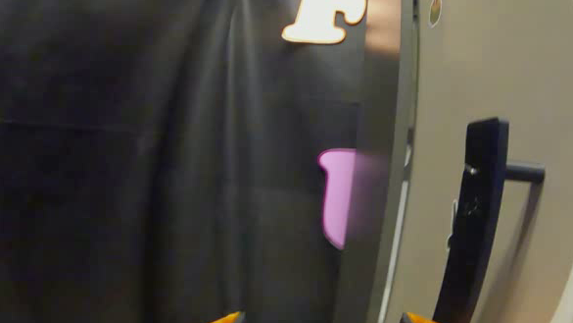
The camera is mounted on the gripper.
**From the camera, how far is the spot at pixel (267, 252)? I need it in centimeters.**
The spot at pixel (267, 252) sits about 88 centimeters away.

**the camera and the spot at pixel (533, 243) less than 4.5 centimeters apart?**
No.

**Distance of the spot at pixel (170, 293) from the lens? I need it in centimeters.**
71 centimeters or so.

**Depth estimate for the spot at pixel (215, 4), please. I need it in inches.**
About 33 inches.

